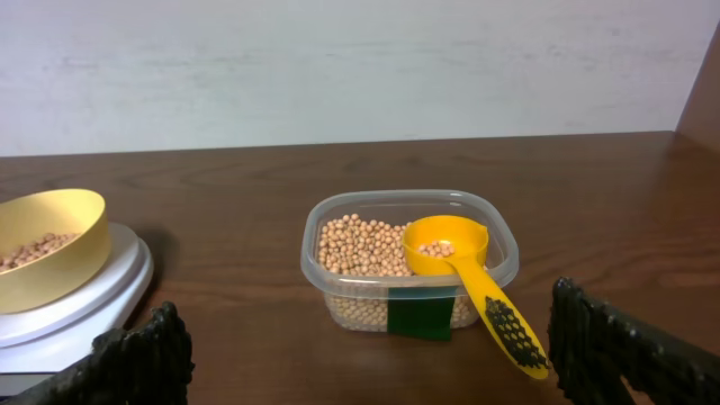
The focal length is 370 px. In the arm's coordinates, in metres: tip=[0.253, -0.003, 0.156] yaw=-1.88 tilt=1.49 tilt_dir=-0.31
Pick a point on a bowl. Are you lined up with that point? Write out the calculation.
Bowl: pixel (56, 264)
Spot straight below the gripper: below the image
Error right in the image ≈ -0.217 m
Error up in the image ≈ 0.136 m
Image right, in the arm's axes = (cos(yaw), sin(yaw)) = (cos(-1.88), sin(-1.88)) = (-0.304, -0.953)
Image up, in the arm's axes = (-sin(yaw), cos(yaw)) = (0.953, -0.304)
Move = error right · image right + error up · image up = -0.217 · (-0.304, -0.953) + 0.136 · (0.953, -0.304) = (0.196, 0.165) m
Target = tip + move = (0.253, -0.003) + (0.196, 0.165) = (0.449, 0.162) m
Length of the move = √(0.196² + 0.165²) = 0.256 m
Lined up (within 0.02 m)? 0.256 ≥ 0.02, so no
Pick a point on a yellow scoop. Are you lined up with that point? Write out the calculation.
Yellow scoop: pixel (473, 280)
Spot straight below the gripper: below the image
Error right in the image ≈ 0.072 m
Error up in the image ≈ 0.109 m
Image right, in the arm's axes = (cos(yaw), sin(yaw)) = (cos(-1.88), sin(-1.88)) = (-0.304, -0.953)
Image up, in the arm's axes = (-sin(yaw), cos(yaw)) = (0.953, -0.304)
Move = error right · image right + error up · image up = 0.072 · (-0.304, -0.953) + 0.109 · (0.953, -0.304) = (0.082, -0.102) m
Target = tip + move = (0.253, -0.003) + (0.082, -0.102) = (0.335, -0.105) m
Length of the move = √(0.082² + (-0.102)²) = 0.131 m
Lined up (within 0.02 m)? 0.131 ≥ 0.02, so no
